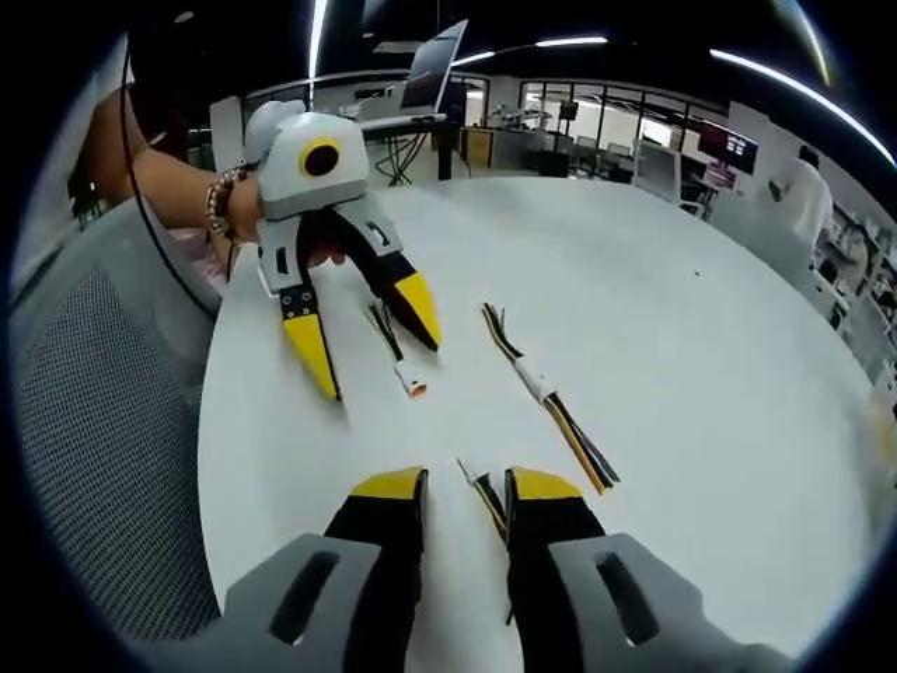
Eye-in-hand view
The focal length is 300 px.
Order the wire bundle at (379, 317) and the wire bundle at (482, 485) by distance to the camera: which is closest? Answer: wire bundle at (482, 485)
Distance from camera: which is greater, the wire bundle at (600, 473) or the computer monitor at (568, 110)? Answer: computer monitor
